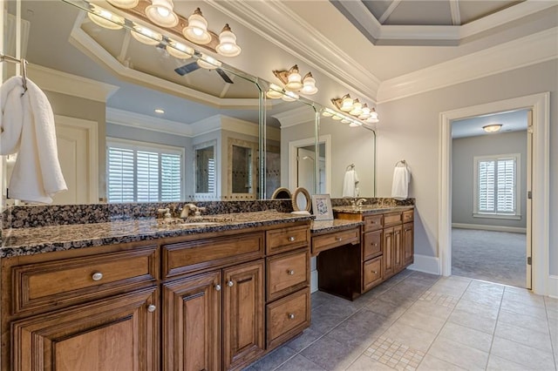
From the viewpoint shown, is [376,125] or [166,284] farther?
[376,125]

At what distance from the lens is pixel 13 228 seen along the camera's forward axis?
1129 millimetres

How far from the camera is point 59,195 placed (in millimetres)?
1271

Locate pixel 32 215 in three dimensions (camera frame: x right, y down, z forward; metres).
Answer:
(-1.17, 0.14, 1.18)

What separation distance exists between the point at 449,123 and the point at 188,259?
3.58m

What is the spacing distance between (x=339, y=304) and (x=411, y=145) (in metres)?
2.44

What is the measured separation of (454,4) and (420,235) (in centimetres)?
266

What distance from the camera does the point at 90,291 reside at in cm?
91

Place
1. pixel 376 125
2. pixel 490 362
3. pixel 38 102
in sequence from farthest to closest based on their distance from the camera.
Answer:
1. pixel 376 125
2. pixel 490 362
3. pixel 38 102

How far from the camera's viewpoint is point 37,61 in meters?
1.21

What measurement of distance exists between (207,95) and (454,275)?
3.62 m

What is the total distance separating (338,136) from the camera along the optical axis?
3.20 metres

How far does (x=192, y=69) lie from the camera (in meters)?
1.80

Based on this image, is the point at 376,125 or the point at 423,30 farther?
the point at 376,125

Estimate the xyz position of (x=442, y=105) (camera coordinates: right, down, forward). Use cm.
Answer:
(216, -106, 330)

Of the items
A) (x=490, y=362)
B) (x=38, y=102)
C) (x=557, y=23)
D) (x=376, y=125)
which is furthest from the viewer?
(x=376, y=125)

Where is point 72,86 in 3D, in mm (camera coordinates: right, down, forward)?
(-1084, -520, 1311)

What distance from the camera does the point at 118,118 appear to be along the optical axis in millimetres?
1472

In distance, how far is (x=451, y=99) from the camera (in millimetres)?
3236

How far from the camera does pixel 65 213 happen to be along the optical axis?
1.27 meters

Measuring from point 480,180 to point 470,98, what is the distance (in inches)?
201

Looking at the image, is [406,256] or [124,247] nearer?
[124,247]

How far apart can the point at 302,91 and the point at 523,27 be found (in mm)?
2290
